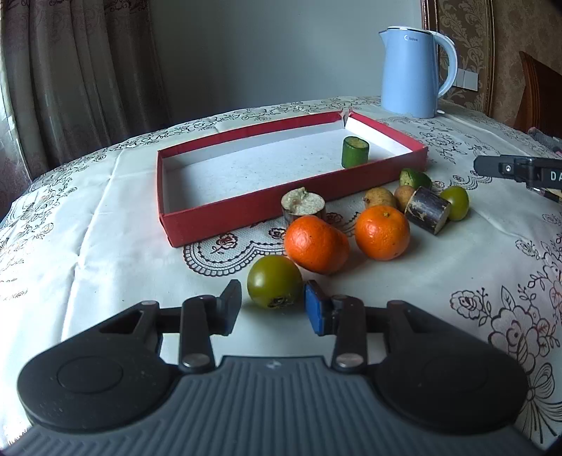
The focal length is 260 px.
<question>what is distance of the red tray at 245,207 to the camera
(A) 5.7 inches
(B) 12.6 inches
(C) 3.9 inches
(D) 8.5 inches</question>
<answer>(D)</answer>
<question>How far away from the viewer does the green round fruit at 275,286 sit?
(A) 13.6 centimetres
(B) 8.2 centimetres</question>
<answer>(A)</answer>
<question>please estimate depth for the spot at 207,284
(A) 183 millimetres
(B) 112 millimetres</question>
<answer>(A)</answer>
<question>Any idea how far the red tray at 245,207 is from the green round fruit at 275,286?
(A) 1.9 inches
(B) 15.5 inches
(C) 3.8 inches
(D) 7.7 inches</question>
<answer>(C)</answer>
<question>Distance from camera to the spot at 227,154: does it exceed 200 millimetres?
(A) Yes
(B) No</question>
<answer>(A)</answer>
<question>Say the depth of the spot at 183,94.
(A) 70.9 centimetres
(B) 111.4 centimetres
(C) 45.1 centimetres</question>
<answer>(B)</answer>
